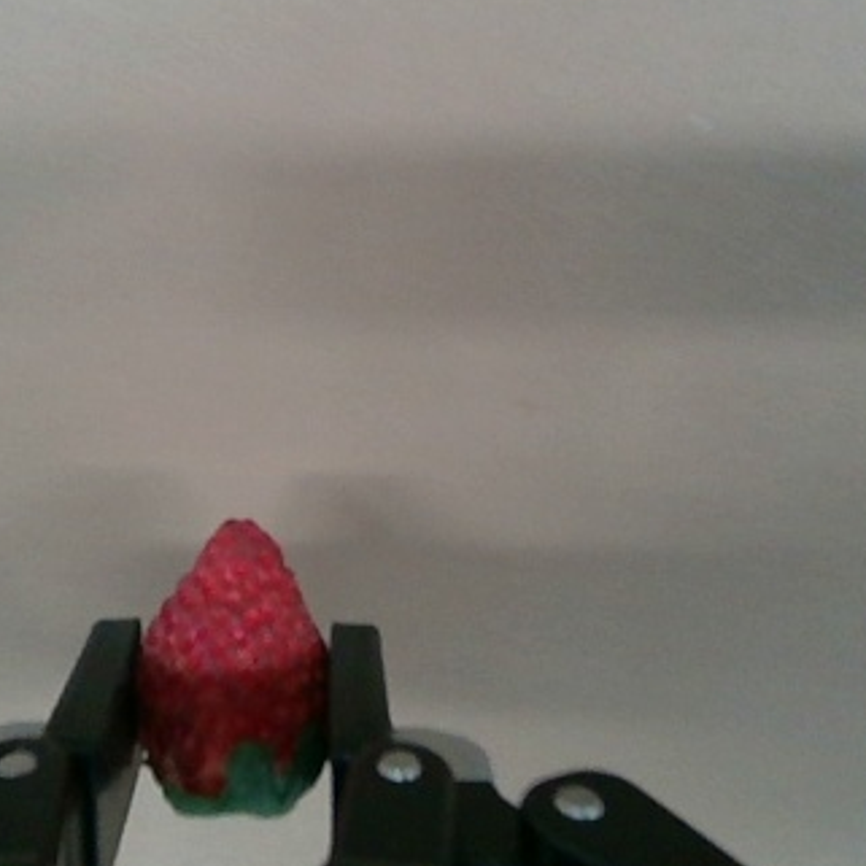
* **the bumpy strawberry at (233, 654) grip opening:** 25 millimetres
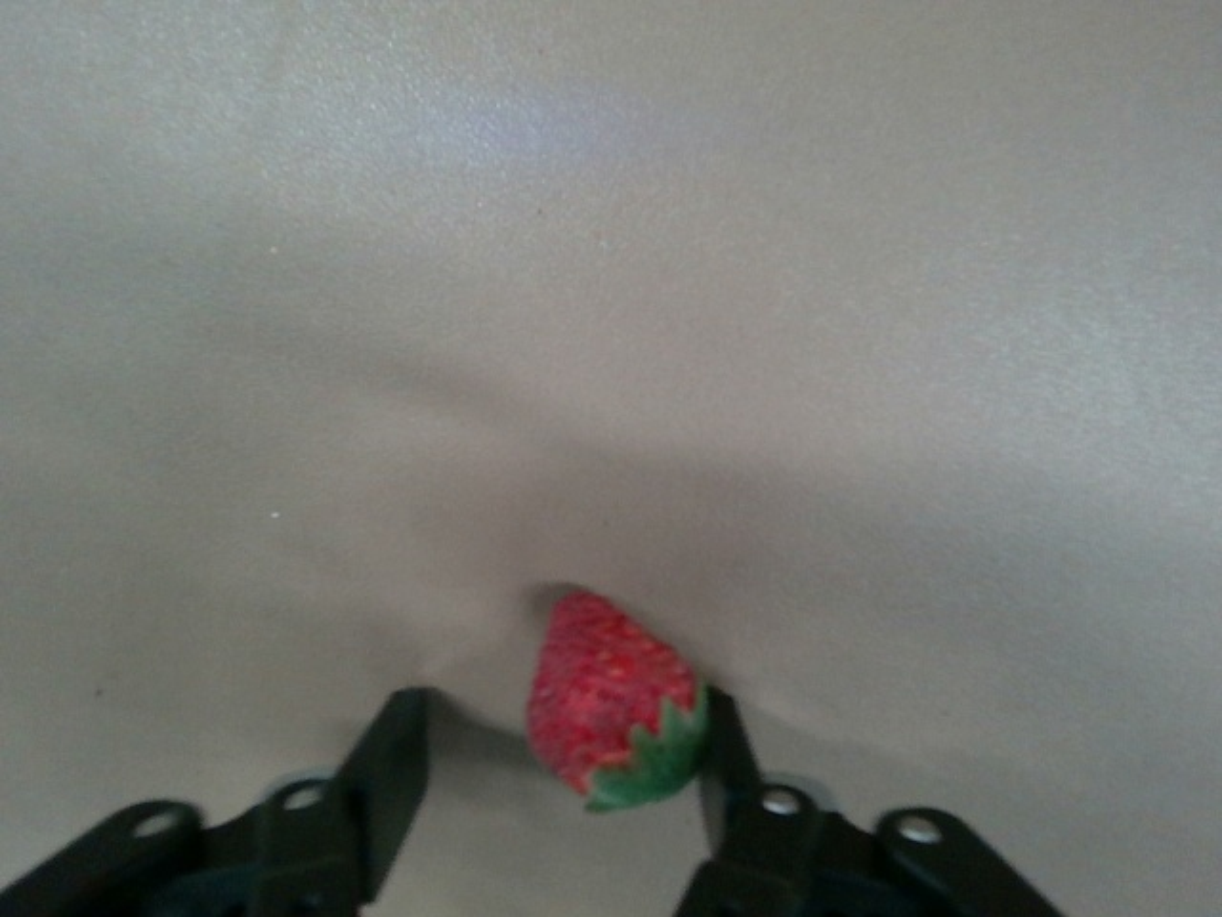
* **the strawberry grip opening:** 35 millimetres
